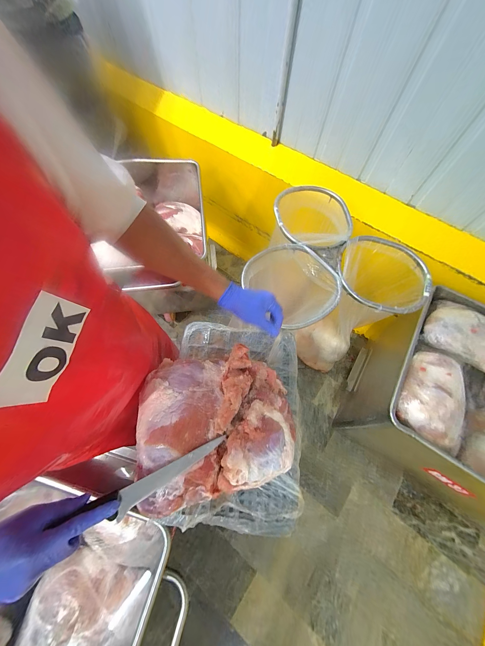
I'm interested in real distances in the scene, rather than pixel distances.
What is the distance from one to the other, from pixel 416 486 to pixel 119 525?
54.11 inches

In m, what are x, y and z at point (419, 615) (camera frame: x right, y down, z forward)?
(0.761, 1.261, 0.916)

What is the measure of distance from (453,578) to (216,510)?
133.4 centimetres

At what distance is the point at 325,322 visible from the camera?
1.149 meters

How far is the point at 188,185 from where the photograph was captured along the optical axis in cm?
130.3

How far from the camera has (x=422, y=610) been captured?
924 millimetres

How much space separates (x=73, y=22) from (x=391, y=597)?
293.0 cm

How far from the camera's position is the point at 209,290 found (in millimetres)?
423

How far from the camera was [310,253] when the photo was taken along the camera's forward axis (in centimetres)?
76.5

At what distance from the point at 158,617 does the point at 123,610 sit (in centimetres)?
58.2

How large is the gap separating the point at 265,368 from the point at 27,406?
40.4 cm

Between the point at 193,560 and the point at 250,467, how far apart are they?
1049 millimetres

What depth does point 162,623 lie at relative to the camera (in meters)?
0.909

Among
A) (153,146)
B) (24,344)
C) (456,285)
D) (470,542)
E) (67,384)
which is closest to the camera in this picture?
(24,344)

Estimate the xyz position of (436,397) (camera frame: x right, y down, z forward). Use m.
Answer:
(0.573, 0.221, 0.630)

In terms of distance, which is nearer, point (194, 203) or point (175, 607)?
point (175, 607)

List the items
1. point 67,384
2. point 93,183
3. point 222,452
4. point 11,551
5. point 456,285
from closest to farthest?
point 67,384, point 93,183, point 11,551, point 222,452, point 456,285

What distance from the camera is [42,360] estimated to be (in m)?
0.189

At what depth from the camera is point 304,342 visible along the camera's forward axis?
125.6 cm

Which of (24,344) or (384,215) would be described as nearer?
(24,344)

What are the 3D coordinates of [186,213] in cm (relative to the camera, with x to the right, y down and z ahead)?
(-32.5, -63.7, 123.4)

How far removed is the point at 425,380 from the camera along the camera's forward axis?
671 millimetres

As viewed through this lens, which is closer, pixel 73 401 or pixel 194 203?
pixel 73 401
